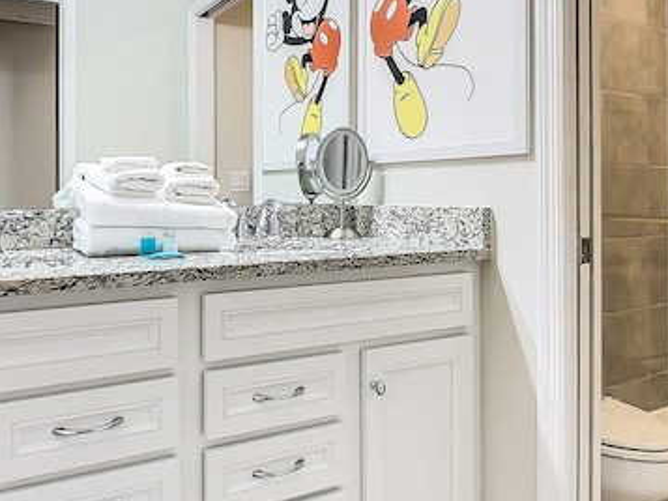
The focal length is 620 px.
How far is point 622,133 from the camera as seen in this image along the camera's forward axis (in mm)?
2623

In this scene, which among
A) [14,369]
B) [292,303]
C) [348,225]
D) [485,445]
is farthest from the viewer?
[348,225]

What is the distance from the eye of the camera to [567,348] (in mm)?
1456

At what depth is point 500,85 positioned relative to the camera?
1.52 meters

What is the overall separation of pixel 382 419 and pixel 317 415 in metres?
0.17

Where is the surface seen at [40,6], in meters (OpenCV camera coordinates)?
(-0.76, -0.63, 1.50)

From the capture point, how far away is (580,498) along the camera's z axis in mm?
1495

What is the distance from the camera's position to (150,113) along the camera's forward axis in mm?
1694

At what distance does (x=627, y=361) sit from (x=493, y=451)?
1.38 meters

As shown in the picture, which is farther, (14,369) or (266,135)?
(266,135)

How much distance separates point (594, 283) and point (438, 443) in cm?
52

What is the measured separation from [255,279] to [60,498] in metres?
0.51

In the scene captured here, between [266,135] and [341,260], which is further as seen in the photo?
[266,135]

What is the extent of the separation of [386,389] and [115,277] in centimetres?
68

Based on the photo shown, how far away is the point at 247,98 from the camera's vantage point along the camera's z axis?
1.92 metres

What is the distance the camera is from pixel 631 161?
2660 millimetres

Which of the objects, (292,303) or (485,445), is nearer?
(292,303)

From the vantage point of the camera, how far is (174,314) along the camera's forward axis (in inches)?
44.8

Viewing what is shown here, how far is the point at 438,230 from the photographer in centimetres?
170

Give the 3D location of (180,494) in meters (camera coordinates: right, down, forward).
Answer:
(-0.29, 0.46, 1.18)

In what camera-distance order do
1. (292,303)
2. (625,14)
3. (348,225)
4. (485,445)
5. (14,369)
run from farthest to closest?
(625,14)
(348,225)
(485,445)
(292,303)
(14,369)

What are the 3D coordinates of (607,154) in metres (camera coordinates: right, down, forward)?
(1.08, -0.39, 2.58)

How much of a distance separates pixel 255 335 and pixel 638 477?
1.15m
